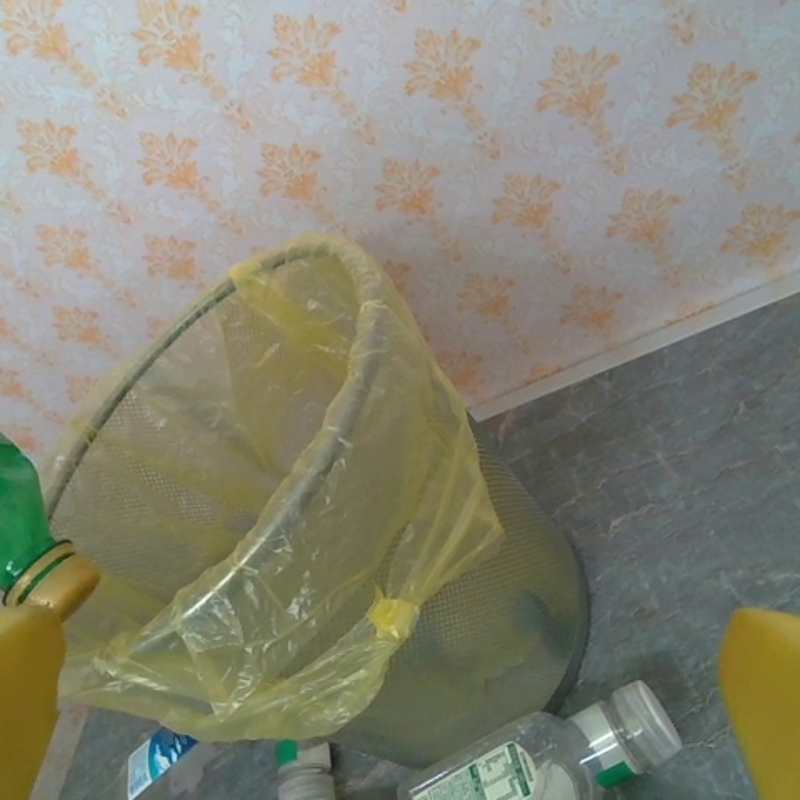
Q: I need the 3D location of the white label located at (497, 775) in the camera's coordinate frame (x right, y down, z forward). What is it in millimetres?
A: (59, 213, 362)
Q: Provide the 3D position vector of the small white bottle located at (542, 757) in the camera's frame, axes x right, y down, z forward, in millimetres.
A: (84, 202, 360)
